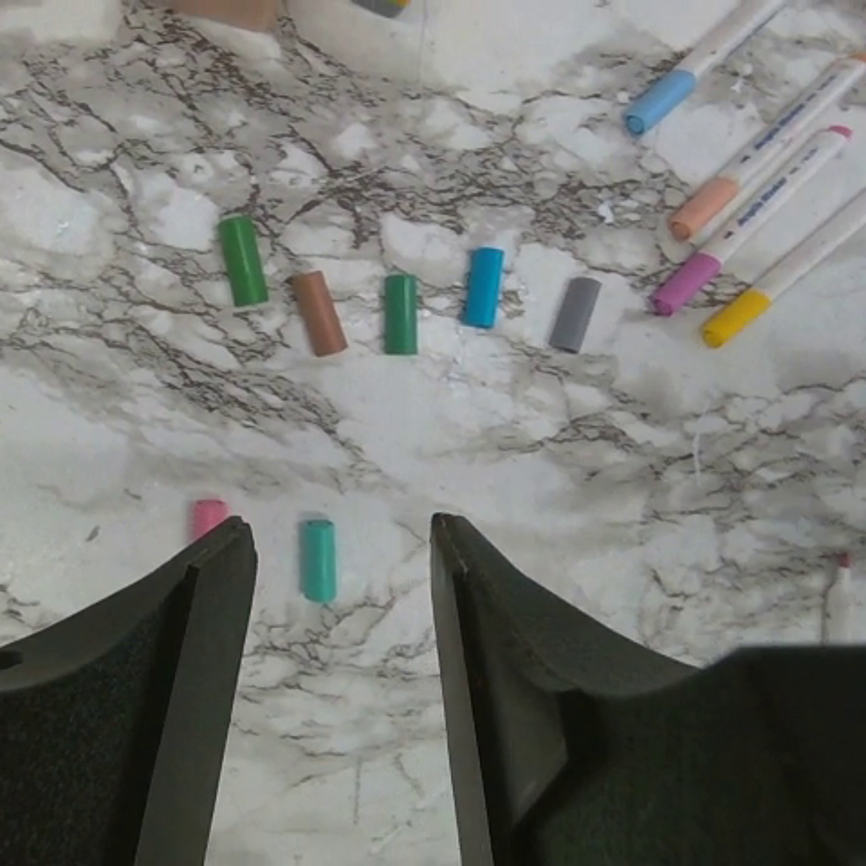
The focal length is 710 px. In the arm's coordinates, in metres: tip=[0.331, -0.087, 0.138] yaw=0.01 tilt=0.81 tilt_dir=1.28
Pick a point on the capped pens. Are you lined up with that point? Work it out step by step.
Capped pens: pixel (704, 208)
Where the gripper would land if it went straight down: (257, 456)
Gap right in the picture: about 0.191 m
Gap up in the picture: about 0.099 m
Picture right, in the arm's axes = (cos(yaw), sin(yaw)) = (cos(0.01), sin(0.01)) = (1.000, 0.010)
Picture up, in the arm's axes = (-sin(yaw), cos(yaw)) = (-0.010, 1.000)
Move = gap right * picture right + gap up * picture up = 0.191 * (1.000, 0.010) + 0.099 * (-0.010, 1.000) = (0.190, 0.101) m
Goal = tip + move = (0.331, -0.087) + (0.190, 0.101) = (0.521, 0.014) m
Length of the move = sqrt(0.190^2 + 0.101^2) = 0.215 m
Lined up (within 0.02 m)? 0.215 >= 0.02, so no
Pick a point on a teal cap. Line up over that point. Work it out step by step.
Teal cap: pixel (316, 558)
Where the gripper would land if it went straight down: (257, 456)
Gap right in the picture: about 0.022 m
Gap up in the picture: about -0.040 m
Picture right, in the arm's axes = (cos(yaw), sin(yaw)) = (cos(0.01), sin(0.01)) = (1.000, 0.010)
Picture up, in the arm's axes = (-sin(yaw), cos(yaw)) = (-0.010, 1.000)
Move = gap right * picture right + gap up * picture up = 0.022 * (1.000, 0.010) + (-0.040) * (-0.010, 1.000) = (0.022, -0.040) m
Goal = tip + move = (0.331, -0.087) + (0.022, -0.040) = (0.353, -0.127) m
Length of the move = sqrt(0.022^2 + (-0.040)^2) = 0.046 m
Lined up already (within 0.02 m)? 0.046 >= 0.02, so no
